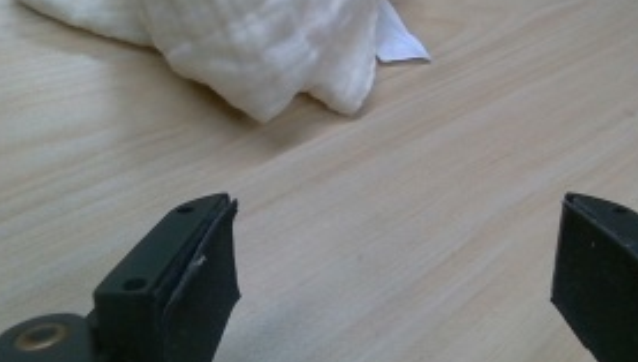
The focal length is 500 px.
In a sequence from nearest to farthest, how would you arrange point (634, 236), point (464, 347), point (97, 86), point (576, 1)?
point (634, 236)
point (464, 347)
point (97, 86)
point (576, 1)

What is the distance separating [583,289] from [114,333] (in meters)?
0.076

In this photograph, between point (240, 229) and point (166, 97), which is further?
point (166, 97)

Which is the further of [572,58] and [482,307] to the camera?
[572,58]

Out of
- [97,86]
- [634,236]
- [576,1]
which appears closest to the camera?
[634,236]

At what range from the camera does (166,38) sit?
16.2cm

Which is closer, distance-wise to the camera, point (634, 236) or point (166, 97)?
point (634, 236)

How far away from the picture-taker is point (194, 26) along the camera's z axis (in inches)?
6.15

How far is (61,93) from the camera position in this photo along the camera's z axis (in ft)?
0.540

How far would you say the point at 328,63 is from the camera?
17.9 centimetres

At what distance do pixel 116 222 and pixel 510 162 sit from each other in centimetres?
14.3

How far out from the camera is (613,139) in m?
0.221

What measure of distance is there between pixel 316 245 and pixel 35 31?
0.125 meters

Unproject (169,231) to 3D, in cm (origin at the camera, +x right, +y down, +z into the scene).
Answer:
(-2.3, 0.8, 7.9)

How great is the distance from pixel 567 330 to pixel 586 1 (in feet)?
0.806

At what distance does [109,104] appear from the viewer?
6.56 inches

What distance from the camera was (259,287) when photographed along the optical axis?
137 millimetres

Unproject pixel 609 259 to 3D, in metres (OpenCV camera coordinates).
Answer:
(0.048, 0.013, 0.079)

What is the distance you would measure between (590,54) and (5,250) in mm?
281

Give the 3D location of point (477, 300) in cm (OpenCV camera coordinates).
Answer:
(4.9, 3.7, 15.0)

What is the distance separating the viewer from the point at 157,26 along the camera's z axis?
162 mm

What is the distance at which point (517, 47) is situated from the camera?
0.251m

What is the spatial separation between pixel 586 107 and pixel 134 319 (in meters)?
0.232
